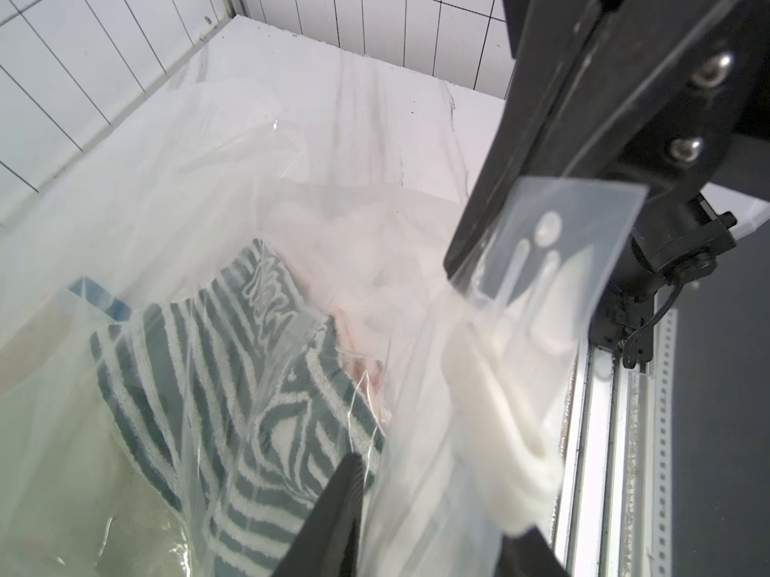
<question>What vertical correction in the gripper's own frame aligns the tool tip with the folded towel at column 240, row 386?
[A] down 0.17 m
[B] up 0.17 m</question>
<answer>A</answer>
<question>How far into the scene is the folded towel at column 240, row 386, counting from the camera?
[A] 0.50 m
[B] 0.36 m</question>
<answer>B</answer>
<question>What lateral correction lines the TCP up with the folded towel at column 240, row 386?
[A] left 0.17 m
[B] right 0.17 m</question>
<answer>A</answer>
